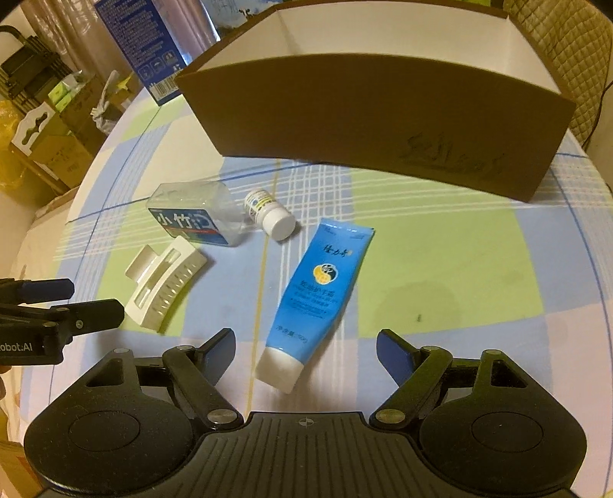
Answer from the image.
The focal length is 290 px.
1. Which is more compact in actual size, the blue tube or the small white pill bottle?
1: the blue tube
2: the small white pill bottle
2
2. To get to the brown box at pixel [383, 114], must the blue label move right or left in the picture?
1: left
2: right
2
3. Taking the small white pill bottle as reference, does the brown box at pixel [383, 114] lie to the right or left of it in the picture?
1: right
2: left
1
